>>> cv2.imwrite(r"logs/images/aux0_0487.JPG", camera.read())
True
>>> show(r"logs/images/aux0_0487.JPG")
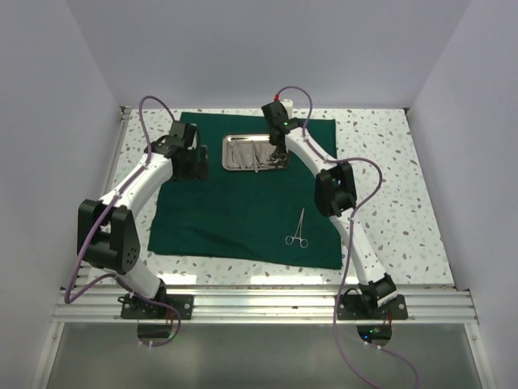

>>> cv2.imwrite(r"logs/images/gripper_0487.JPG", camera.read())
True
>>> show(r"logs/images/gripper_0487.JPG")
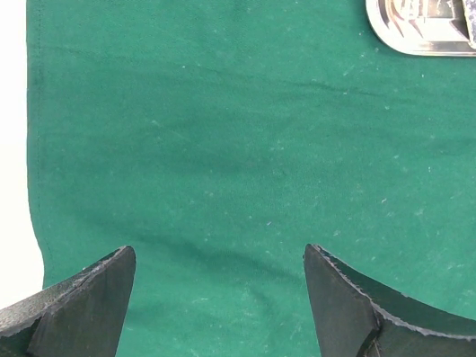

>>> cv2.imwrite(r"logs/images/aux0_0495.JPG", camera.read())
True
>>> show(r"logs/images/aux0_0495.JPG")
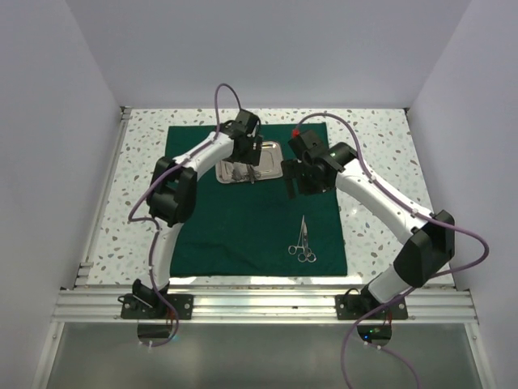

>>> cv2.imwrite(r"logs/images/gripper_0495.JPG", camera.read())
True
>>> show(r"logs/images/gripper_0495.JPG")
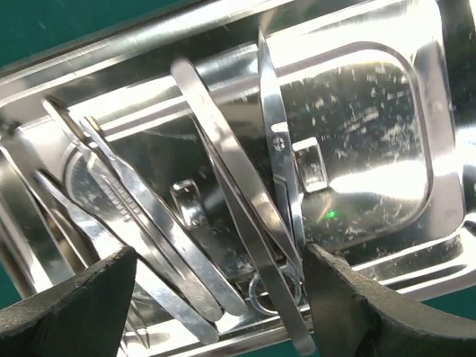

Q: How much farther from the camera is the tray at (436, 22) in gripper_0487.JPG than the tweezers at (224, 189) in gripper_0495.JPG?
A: 4.7 cm
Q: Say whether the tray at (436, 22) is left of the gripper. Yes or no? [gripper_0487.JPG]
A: No
